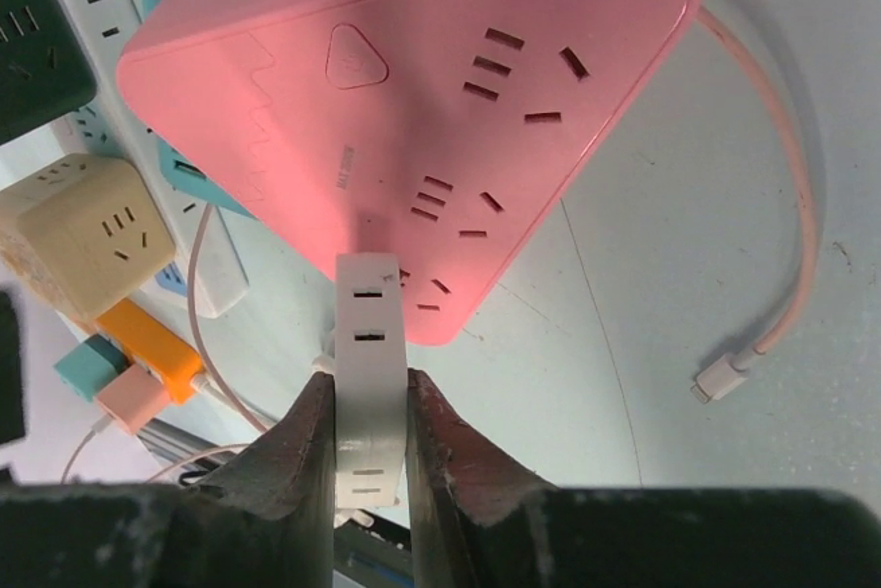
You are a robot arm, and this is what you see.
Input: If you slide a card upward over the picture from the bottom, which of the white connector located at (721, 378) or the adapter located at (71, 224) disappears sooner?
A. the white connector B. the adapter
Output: A.
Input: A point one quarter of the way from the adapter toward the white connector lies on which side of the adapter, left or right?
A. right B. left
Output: A.
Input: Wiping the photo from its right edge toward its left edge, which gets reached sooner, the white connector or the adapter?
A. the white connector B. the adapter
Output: A.
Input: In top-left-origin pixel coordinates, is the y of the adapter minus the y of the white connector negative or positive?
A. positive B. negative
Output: B.
